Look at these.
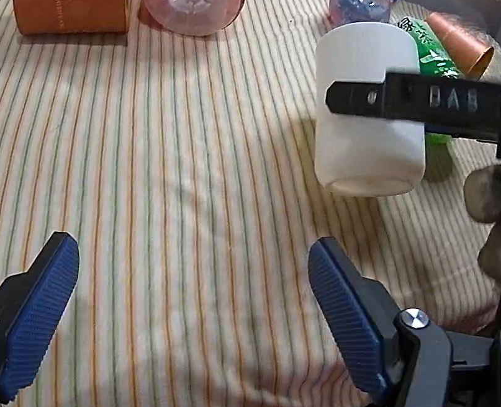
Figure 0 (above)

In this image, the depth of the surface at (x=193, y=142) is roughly 241 mm.
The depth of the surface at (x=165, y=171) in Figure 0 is 224 mm.
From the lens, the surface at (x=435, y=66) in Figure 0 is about 292 mm away.
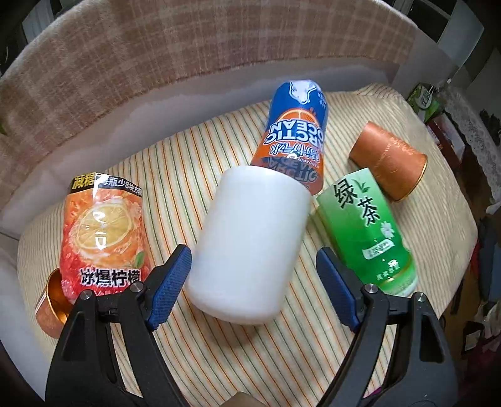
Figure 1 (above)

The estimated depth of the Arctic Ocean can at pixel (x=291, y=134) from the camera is 145 mm.
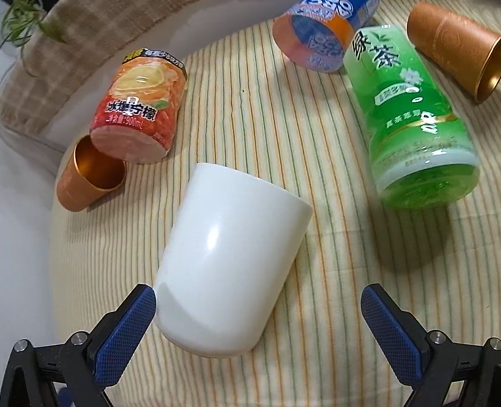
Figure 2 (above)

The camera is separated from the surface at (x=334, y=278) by 145 mm.
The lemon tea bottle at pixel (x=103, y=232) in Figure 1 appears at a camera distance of 100 mm.
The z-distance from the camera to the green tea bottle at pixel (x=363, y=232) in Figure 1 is 129 mm.
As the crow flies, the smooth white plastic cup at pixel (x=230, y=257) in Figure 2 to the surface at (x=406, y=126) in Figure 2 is 104 mm.
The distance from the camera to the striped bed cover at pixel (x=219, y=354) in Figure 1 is 132 mm.
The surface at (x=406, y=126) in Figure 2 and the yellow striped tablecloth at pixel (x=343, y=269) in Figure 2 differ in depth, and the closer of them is the surface at (x=406, y=126) in Figure 2.
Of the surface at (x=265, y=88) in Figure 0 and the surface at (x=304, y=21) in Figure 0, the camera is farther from the surface at (x=304, y=21) in Figure 0.
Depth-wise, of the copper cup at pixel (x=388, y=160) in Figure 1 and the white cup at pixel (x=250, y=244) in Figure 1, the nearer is the white cup.
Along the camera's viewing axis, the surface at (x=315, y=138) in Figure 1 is 150 mm out.
